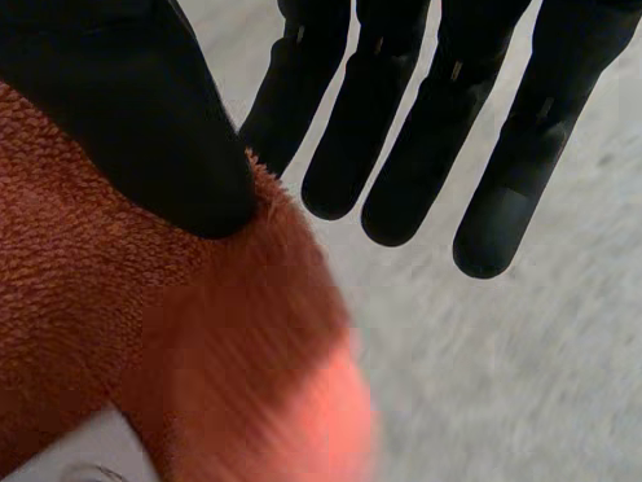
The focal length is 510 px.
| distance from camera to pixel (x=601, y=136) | 0.52 metres. |
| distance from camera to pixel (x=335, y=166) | 0.13 metres. |
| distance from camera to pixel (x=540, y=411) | 0.47 metres. |
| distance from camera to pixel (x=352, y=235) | 0.51 metres. |
